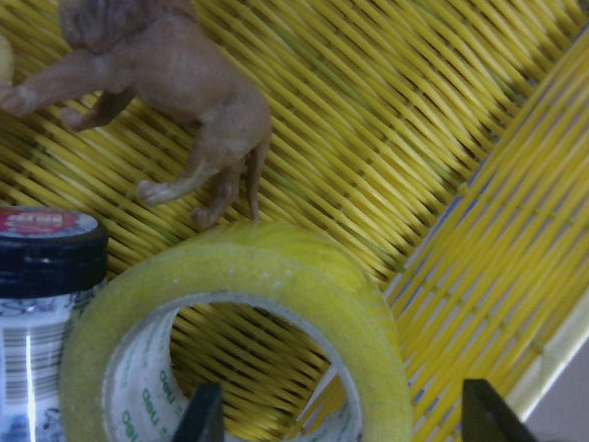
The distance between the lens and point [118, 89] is 14.4cm.
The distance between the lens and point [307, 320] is 13.4cm.
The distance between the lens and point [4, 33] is 16.5cm.
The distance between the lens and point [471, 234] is 19.0cm.
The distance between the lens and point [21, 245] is 14.2cm.
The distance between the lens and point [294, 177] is 19.2cm.
